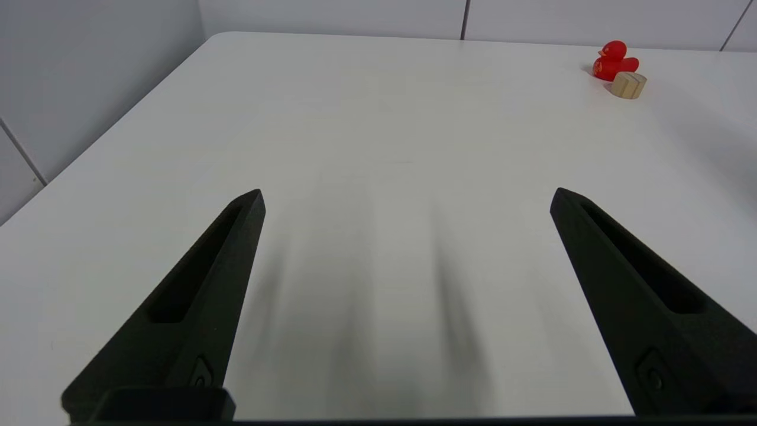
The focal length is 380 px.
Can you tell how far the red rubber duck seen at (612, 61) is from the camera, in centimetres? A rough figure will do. Roughly 47 cm.
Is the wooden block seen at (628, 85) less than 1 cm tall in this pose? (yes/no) no
